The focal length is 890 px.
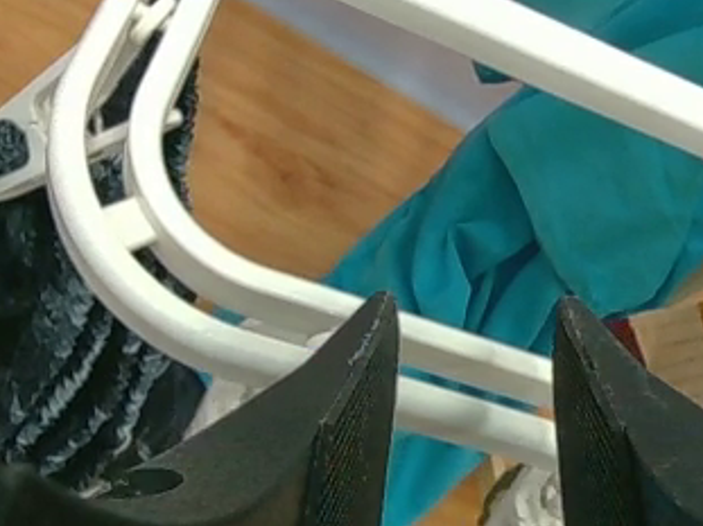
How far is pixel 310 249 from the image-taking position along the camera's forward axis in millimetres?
688

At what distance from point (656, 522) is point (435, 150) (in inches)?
29.51

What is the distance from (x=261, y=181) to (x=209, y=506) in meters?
0.628

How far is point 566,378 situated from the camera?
12.8 centimetres

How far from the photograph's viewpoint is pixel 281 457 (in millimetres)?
86

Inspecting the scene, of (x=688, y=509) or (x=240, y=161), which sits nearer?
(x=688, y=509)

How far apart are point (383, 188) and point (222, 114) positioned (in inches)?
5.76

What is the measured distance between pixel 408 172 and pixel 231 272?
62.5 centimetres

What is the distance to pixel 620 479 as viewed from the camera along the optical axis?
0.272 ft

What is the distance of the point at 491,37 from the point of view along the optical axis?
197mm

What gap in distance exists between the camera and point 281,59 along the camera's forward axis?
75.7 centimetres

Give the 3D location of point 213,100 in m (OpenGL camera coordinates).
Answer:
(-0.105, 0.127, -0.702)

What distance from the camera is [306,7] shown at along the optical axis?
2.539 ft

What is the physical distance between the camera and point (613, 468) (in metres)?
0.087

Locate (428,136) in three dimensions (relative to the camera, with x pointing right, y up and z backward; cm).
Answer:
(7.2, 11.7, -80.8)

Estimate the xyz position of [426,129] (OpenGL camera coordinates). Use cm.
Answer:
(7.0, 12.4, -81.1)

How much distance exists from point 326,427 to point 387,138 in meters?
0.700

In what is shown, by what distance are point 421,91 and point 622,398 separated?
741 millimetres

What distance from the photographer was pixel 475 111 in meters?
0.827
